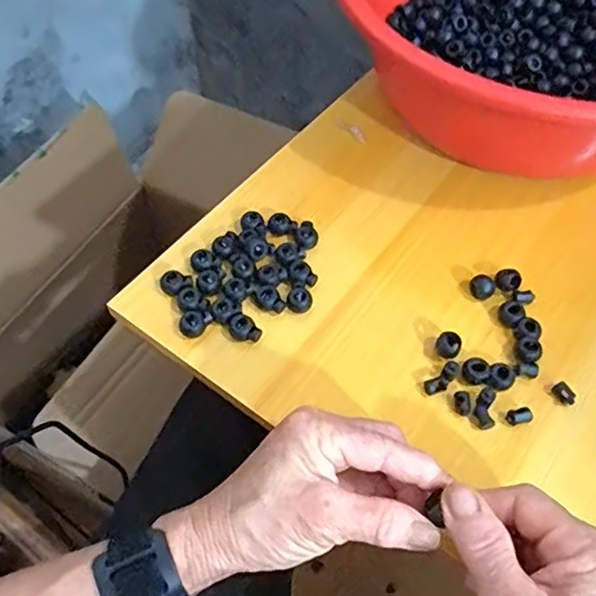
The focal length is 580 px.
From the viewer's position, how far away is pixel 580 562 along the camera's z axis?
246 mm

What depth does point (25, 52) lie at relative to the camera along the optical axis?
86.2 centimetres

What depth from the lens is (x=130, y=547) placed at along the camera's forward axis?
28.3 cm

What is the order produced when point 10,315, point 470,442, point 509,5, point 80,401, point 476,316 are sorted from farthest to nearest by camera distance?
point 10,315 → point 80,401 → point 509,5 → point 476,316 → point 470,442

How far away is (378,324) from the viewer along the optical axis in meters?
0.403

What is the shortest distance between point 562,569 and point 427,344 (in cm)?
16.9

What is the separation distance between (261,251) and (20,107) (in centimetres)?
68.2

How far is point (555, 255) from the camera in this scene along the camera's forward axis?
43.7 cm

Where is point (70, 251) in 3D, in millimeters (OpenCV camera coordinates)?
(-318, -65, 811)

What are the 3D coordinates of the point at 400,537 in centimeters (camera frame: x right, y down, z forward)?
(4.9, 11.4, 27.7)

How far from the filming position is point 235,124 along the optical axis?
937mm

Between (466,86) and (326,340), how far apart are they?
0.189 metres

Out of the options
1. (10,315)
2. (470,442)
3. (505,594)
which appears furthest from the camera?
(10,315)

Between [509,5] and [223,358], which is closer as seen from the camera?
[223,358]

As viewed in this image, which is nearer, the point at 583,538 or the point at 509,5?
the point at 583,538

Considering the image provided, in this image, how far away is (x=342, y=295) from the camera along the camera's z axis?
0.415 meters

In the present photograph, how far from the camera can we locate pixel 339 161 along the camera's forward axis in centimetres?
48.9

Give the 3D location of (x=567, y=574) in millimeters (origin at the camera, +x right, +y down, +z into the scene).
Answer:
(114, 117, 247)

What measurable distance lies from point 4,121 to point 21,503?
0.594 m

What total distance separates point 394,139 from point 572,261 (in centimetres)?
18.2

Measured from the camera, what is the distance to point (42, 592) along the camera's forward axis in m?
0.273

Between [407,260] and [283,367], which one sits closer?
[283,367]

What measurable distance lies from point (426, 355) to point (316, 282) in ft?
0.303
